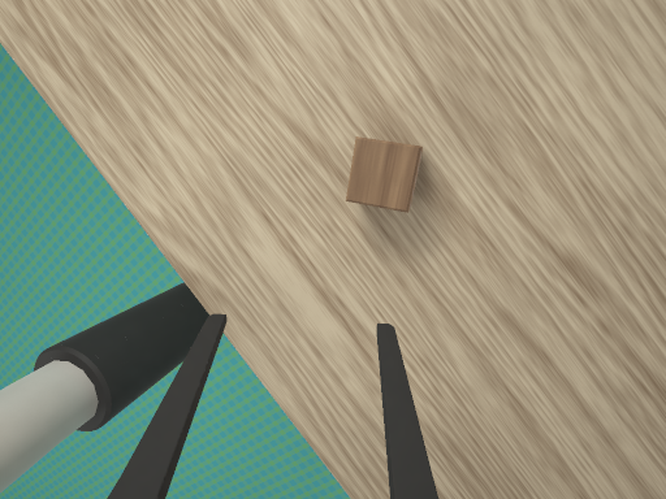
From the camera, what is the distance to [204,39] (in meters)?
0.257

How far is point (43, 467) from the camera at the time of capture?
170.7 centimetres

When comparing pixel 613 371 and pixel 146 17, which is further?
pixel 146 17

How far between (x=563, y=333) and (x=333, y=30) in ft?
0.808

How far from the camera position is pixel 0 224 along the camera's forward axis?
143.3cm

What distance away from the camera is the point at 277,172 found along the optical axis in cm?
26.5

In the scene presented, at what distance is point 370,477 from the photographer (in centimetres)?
30.4

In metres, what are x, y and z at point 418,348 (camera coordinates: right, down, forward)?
(0.062, 0.073, 0.268)

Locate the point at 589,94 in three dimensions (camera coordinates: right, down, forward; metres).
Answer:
(0.146, -0.088, 0.208)

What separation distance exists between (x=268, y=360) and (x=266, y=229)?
0.110 m

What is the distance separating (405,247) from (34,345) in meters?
1.871

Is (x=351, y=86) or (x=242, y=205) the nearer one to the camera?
(x=351, y=86)

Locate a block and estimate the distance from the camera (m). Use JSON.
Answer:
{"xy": [384, 173], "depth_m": 0.210}

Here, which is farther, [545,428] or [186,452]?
[186,452]

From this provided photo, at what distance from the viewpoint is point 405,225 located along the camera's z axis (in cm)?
25.1

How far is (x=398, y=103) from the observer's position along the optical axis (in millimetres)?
234

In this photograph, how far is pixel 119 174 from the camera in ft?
0.981

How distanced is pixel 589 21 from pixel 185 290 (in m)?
0.475
